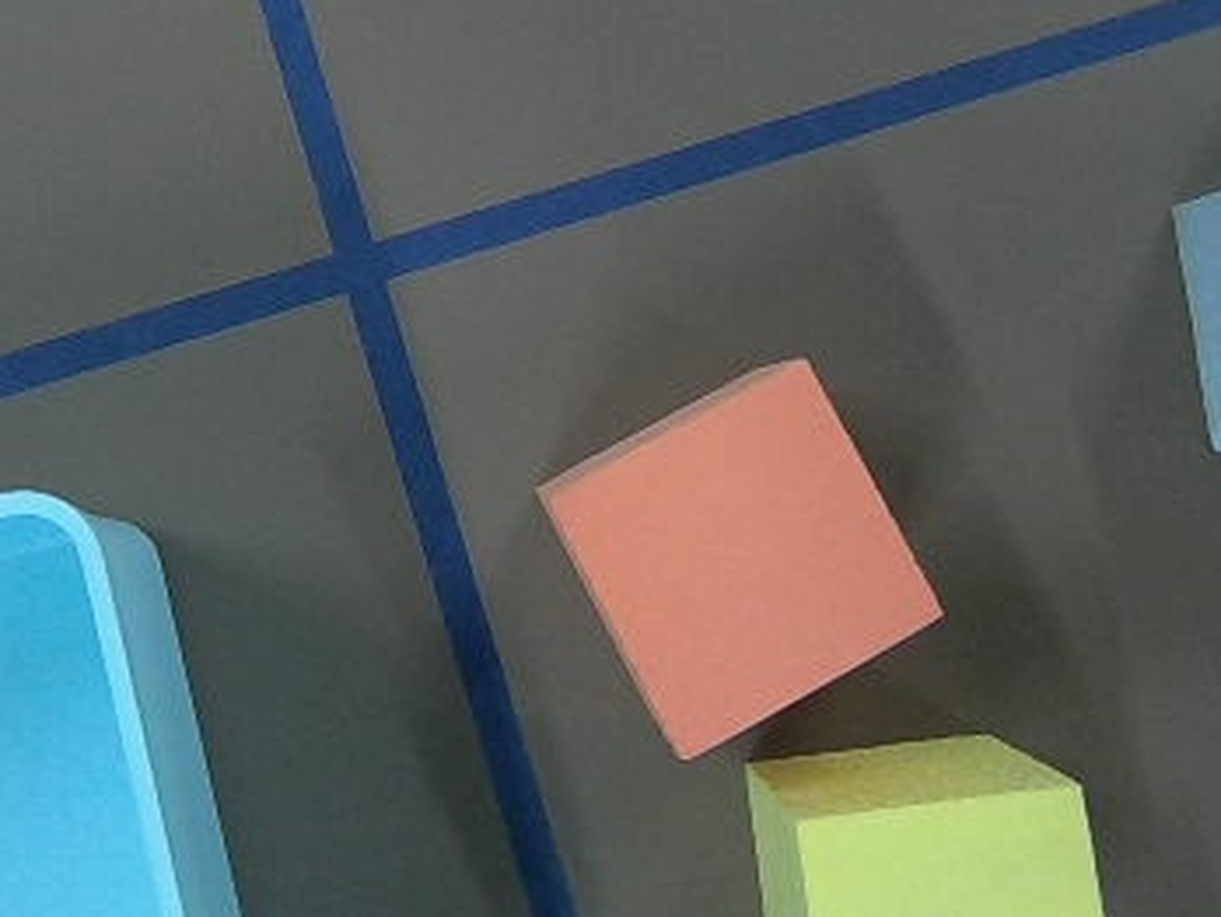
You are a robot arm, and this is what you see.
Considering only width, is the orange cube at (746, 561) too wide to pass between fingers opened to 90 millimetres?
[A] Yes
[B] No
B
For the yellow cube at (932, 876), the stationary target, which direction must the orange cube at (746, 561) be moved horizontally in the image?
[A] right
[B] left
A
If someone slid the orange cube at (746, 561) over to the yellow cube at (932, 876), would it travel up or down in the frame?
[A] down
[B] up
A
